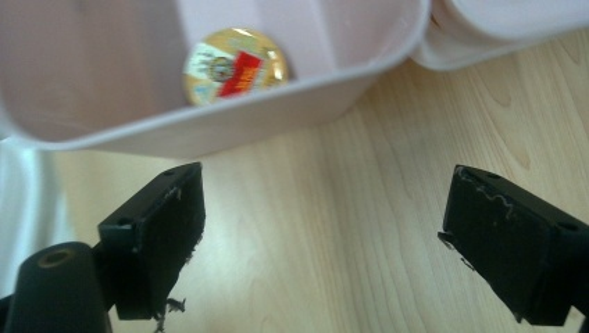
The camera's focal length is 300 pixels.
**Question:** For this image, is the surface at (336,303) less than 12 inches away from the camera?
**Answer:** yep

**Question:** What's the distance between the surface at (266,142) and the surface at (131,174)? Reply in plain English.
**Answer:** approx 4.2 inches

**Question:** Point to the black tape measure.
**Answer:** I can't spot any black tape measure.

